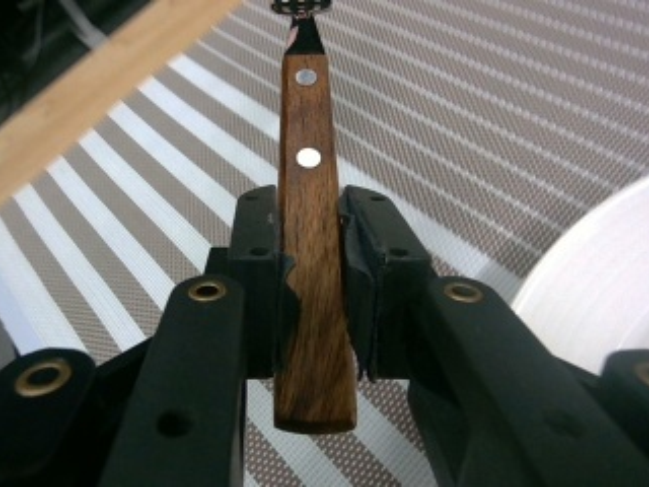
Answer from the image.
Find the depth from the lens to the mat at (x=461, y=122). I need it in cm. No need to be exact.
~19 centimetres

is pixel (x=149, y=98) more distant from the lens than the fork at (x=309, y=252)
Yes

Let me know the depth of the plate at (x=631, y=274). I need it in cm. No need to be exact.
~13 centimetres

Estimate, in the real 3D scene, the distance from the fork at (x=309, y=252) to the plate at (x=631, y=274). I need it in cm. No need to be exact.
~9 centimetres

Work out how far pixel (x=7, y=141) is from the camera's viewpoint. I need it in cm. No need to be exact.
~27 centimetres

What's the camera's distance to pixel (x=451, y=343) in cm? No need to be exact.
~7 centimetres

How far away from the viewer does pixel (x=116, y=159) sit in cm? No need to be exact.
~22 centimetres

